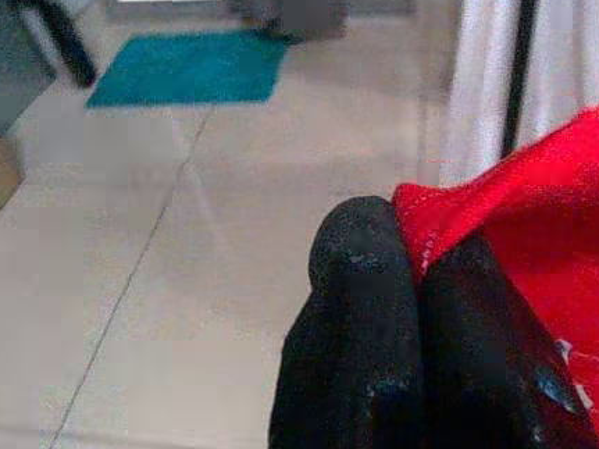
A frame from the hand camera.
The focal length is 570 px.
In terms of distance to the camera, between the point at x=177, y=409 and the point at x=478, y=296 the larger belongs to the point at x=177, y=409.
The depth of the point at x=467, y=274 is 6.7 centimeters.
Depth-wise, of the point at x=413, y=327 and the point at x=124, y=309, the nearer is the point at x=413, y=327.
